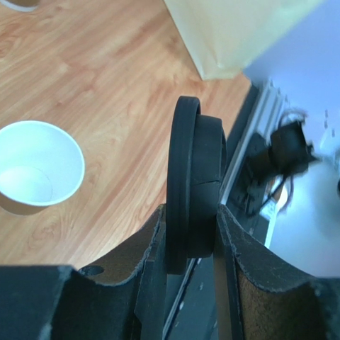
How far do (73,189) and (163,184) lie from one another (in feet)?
0.650

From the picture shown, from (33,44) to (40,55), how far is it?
0.018 meters

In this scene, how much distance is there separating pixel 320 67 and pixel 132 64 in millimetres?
465

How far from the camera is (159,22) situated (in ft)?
2.102

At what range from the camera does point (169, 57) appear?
61.7 cm

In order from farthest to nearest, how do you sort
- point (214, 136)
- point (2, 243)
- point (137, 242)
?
point (2, 243)
point (214, 136)
point (137, 242)

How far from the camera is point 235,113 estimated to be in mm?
669

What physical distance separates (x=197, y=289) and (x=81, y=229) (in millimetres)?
190

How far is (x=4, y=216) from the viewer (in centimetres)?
35.8

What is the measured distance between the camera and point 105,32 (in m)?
0.548

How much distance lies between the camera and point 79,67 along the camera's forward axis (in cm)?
49.0

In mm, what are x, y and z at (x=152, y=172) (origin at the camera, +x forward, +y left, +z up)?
(488, 28, -4)

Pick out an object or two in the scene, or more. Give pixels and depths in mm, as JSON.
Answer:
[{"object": "black lid", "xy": [194, 178], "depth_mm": 126}]

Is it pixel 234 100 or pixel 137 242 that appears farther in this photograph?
pixel 234 100

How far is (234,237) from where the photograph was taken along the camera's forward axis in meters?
0.098

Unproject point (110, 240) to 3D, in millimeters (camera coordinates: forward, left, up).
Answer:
(411, 78, -94)

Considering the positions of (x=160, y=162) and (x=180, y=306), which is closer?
(x=180, y=306)

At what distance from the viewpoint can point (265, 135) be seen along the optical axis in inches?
27.11
